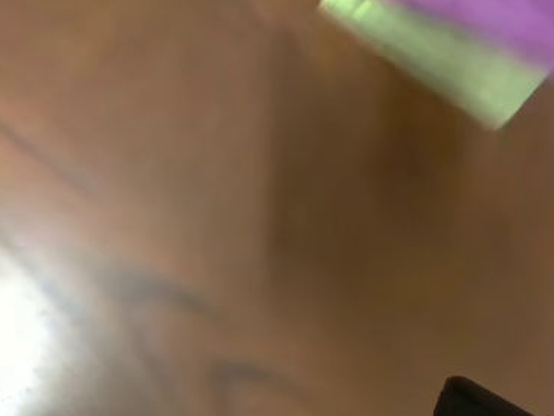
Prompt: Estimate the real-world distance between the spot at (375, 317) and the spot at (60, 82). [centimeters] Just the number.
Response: 28.5

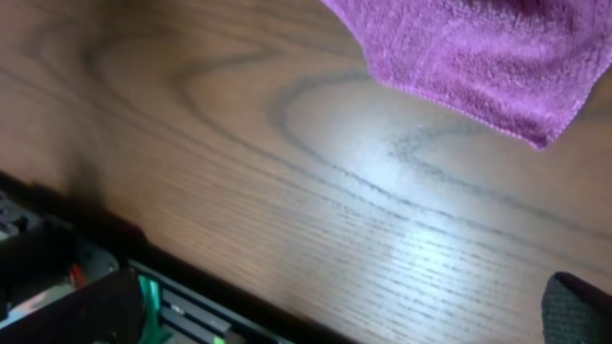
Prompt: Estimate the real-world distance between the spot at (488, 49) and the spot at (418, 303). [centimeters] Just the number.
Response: 16.6

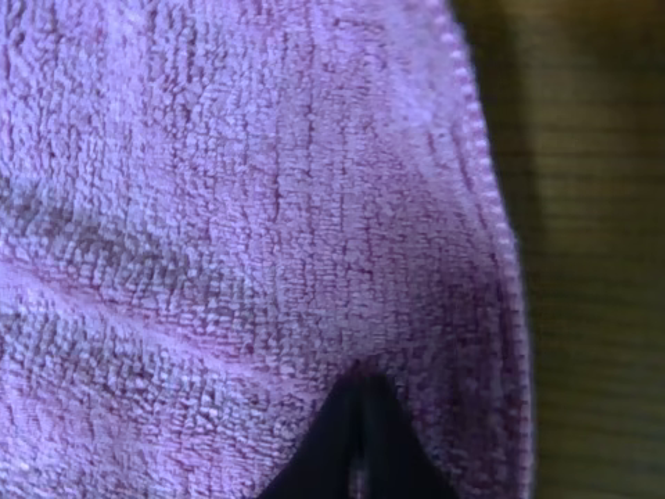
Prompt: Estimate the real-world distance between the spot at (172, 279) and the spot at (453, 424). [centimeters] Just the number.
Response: 7.0

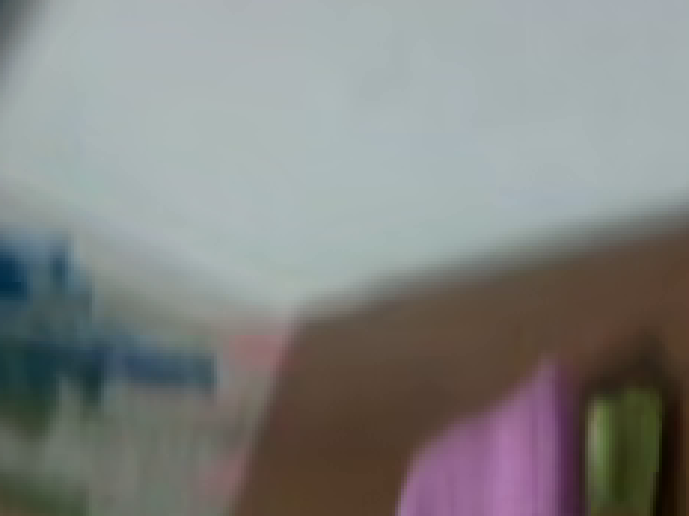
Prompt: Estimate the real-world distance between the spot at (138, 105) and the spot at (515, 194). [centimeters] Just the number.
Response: 34.9

